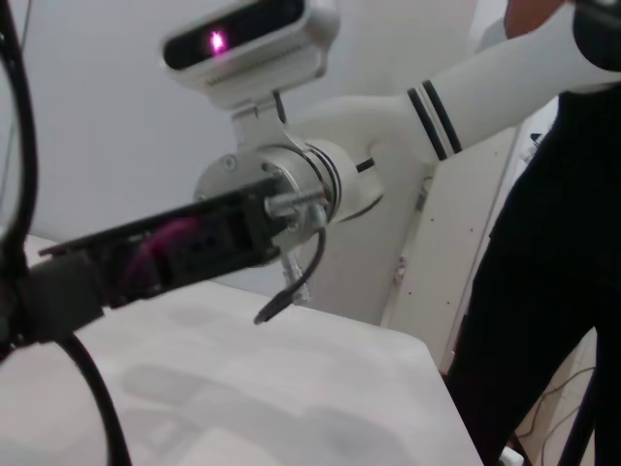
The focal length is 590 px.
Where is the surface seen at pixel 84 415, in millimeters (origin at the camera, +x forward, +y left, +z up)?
(414, 152, -125)

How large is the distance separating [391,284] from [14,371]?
155.1cm

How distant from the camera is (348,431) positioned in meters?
0.488

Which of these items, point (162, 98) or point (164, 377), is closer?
point (164, 377)

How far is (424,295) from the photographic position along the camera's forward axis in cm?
182.9

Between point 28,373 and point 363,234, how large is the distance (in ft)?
4.705

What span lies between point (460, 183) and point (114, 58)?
4.056ft

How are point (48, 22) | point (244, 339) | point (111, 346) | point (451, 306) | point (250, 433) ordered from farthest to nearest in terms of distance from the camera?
point (451, 306) → point (48, 22) → point (244, 339) → point (111, 346) → point (250, 433)

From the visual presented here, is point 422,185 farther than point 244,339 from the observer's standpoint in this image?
Yes

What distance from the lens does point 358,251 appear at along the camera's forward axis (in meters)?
1.834

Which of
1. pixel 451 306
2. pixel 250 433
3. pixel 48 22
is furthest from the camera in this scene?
pixel 451 306

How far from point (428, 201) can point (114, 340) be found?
4.564ft

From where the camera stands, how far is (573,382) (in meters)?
1.859

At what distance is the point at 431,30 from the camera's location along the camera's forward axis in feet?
5.244

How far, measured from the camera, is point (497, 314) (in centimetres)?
99.3

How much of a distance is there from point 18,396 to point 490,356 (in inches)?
31.76

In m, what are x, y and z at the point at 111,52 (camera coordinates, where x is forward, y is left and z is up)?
(0.739, 0.239, 0.226)

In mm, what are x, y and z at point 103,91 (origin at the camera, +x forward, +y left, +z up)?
(747, 251, 180)

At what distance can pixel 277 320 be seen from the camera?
69.7cm

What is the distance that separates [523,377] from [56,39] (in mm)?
870

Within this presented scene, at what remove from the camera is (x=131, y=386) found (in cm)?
46.7

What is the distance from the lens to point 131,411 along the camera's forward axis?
1.421 ft

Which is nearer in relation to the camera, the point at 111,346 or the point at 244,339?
the point at 111,346
